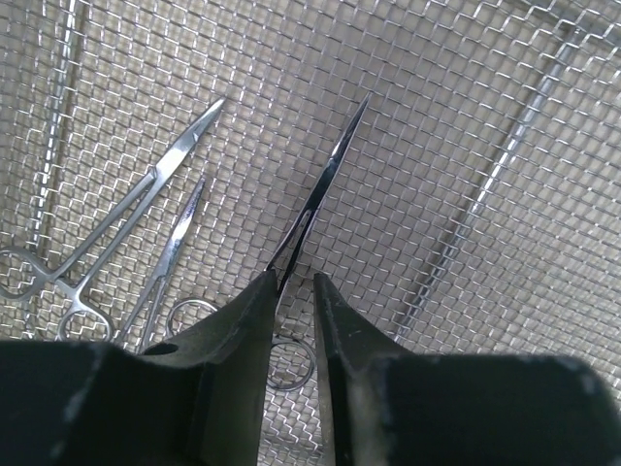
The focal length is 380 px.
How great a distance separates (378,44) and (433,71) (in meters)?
0.021

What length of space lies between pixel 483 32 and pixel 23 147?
0.169 metres

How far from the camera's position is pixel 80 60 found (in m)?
0.134

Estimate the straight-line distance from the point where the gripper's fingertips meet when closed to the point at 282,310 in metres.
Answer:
0.021

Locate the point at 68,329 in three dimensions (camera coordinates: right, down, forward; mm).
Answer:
(-111, 43, 173)

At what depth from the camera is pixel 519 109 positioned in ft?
0.432

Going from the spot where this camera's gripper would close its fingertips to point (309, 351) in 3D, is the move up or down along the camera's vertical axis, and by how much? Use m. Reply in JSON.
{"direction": "down", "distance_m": 0.034}

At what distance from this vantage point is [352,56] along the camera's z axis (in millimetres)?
129

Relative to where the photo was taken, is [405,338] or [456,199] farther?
[405,338]

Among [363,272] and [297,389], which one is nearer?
[363,272]

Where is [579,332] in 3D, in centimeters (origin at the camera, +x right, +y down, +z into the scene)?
(11.5, 4.1, 16.0)

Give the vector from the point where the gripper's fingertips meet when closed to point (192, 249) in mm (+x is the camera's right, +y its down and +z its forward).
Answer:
(-42, -12, 7)

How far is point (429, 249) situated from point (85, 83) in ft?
0.471

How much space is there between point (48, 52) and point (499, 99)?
0.517ft

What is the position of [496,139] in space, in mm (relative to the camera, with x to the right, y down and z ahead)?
(67, -35, 135)

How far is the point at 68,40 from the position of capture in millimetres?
131

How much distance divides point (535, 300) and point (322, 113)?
0.378 feet

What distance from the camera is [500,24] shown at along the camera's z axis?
123mm

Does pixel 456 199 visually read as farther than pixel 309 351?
No

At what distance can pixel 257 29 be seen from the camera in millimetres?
128

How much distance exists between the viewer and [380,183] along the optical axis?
0.143 m

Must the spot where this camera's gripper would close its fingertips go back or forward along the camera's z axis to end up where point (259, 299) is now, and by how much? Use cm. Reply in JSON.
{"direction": "back", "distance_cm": 3.0}

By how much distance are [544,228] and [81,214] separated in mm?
185

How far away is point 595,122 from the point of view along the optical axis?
132 millimetres

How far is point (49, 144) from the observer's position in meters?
0.144
